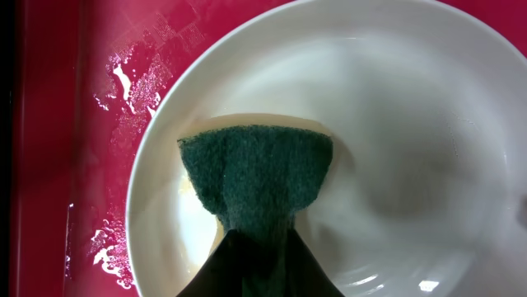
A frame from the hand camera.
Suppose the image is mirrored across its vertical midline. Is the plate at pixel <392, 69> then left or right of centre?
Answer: Left
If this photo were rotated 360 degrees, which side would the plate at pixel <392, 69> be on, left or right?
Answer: Right
